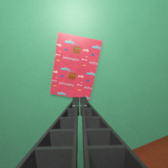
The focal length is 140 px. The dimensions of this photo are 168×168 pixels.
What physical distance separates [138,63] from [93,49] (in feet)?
0.526

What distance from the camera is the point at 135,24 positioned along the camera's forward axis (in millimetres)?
426

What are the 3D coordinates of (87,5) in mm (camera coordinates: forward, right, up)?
(407, 10, 233)

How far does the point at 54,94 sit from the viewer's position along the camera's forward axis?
46.2 centimetres

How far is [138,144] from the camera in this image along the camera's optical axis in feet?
1.800

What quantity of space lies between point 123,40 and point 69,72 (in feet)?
0.646

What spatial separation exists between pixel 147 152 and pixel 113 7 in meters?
1.800

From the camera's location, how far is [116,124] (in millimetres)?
521

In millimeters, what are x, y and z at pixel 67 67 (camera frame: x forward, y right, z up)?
(439, -51, 52)

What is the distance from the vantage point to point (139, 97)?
1.621 ft

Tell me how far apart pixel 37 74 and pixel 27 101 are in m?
0.109

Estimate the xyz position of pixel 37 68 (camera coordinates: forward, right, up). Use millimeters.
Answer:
(454, -153, 50)

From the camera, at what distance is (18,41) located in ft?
1.404

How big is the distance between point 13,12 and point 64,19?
15.1 cm

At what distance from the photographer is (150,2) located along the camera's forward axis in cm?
41.1

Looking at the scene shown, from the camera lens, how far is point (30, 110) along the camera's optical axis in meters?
0.494

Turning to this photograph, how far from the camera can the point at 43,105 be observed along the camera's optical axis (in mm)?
490
